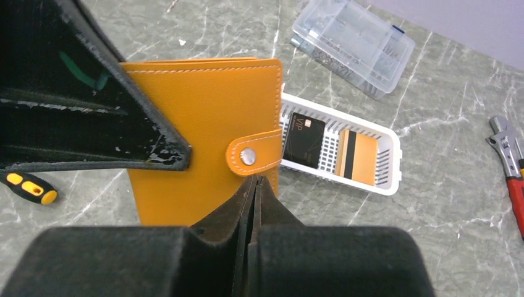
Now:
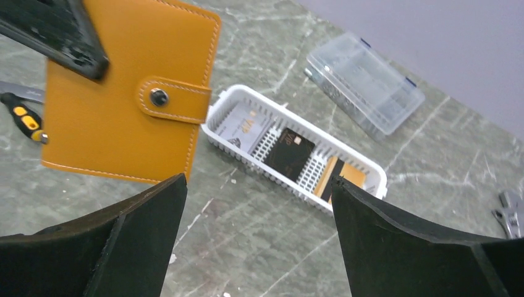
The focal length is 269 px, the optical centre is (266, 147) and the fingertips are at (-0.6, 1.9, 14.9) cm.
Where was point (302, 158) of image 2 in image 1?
[317, 140]
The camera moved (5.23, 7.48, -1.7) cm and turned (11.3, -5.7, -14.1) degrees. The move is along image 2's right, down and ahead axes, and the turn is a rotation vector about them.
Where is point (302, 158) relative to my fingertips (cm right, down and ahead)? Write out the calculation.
Same point in image 1: (317, 140)
Lens distortion: small
With the camera's turn undone = (317, 140) rotated by (-11.3, 5.7, 14.1) degrees = (340, 210)
Parallax in y = 210 - 158 = 52 px
Pixels from centre = 210 - 147 = 63 px
Depth = (focal length * move down - pixels from centre * move ahead) / parallax = (269 * 7.48 - 63 * (-1.7)) / 52 = (2012.12 - (-107.1)) / 52 = 2119.22 / 52 = 40.8 cm
Right of the camera = (x - centre x) * depth / focal length = (302 - 266) * 40.8 / 269 = 5.5 cm
Down from the camera = (y - centre y) * depth / focal length = (158 - 147) * 40.8 / 269 = 1.7 cm
Offset = (right, down, depth) - fingertips = (5.5, 1.7, 40.8) - (-0.6, 1.9, 14.9) = (6.1, -0.2, 25.9) cm
Would the fingertips close on that exact spot? no
